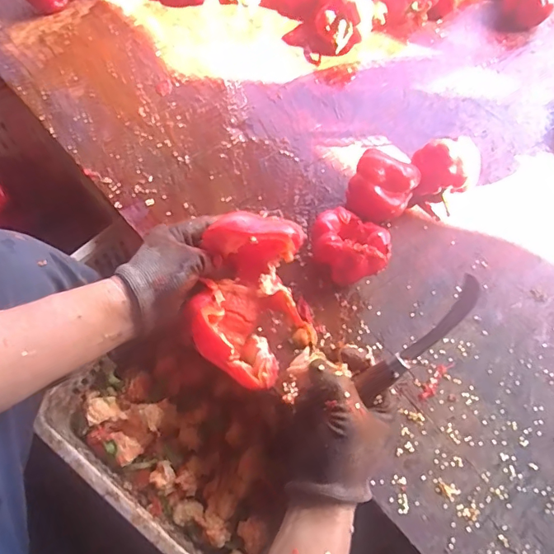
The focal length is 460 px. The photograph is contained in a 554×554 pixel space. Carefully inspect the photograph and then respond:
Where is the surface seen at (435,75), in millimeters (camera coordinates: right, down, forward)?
(261, -332, 771)

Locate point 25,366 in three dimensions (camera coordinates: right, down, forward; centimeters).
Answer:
(-20.1, 7.1, 36.2)

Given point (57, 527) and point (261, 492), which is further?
point (57, 527)

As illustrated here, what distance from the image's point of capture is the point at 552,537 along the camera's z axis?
474 mm

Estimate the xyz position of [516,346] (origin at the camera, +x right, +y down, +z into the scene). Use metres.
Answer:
(0.287, 0.084, 0.565)

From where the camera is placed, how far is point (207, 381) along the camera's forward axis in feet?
2.202

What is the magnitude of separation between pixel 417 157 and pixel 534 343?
0.275 m

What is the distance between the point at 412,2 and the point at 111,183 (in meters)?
0.587

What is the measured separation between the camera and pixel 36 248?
19.05 inches

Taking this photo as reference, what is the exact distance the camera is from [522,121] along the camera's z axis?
0.736m

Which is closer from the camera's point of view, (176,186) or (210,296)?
(210,296)

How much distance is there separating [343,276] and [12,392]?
350mm

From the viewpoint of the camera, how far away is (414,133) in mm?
713

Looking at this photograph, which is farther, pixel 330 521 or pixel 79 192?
pixel 79 192

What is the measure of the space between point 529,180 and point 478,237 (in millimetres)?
136

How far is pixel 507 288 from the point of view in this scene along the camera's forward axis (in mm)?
598

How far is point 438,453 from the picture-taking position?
50.4cm

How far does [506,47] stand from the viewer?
2.706 ft

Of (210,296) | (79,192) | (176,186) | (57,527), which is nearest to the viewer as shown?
(210,296)

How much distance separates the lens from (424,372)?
1.784ft

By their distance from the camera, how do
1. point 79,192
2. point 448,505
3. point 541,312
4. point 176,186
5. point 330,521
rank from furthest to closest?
point 79,192 > point 176,186 > point 541,312 > point 448,505 > point 330,521

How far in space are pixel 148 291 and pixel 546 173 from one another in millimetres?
610

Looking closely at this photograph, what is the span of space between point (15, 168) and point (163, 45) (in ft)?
1.175
